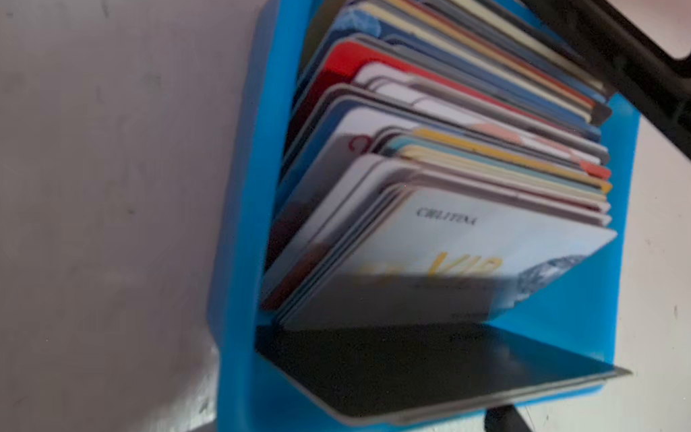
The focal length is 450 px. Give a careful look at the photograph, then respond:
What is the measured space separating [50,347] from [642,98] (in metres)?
0.131

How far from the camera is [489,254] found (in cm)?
10.7

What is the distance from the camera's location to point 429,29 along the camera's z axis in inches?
3.42

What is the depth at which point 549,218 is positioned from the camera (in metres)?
0.100

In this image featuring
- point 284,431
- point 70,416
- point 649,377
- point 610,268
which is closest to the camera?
point 284,431

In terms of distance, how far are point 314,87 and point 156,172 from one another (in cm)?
4.3

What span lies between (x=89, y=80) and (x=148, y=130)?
1.4cm

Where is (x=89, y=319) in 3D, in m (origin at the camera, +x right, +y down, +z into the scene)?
(-0.051, 0.019, 0.100)

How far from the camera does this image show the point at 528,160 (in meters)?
0.100

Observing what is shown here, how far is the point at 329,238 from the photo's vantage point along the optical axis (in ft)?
0.307

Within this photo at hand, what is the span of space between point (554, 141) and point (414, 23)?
0.163 ft

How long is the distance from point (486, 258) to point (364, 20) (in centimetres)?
6.0

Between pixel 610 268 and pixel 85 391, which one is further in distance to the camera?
pixel 610 268

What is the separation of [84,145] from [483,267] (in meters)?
0.092

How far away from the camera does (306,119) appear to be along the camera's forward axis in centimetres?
8.5

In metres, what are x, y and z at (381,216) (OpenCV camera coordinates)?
(0.007, 0.000, 0.087)

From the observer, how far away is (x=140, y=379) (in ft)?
0.353

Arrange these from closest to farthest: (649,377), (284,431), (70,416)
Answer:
(284,431) < (70,416) < (649,377)

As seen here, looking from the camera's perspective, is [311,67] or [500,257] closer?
[311,67]

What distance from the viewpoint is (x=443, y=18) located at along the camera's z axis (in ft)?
0.291

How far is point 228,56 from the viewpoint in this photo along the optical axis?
107mm

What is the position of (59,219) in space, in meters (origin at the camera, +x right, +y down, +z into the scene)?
(-0.055, 0.000, 0.095)

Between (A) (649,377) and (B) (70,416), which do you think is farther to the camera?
(A) (649,377)
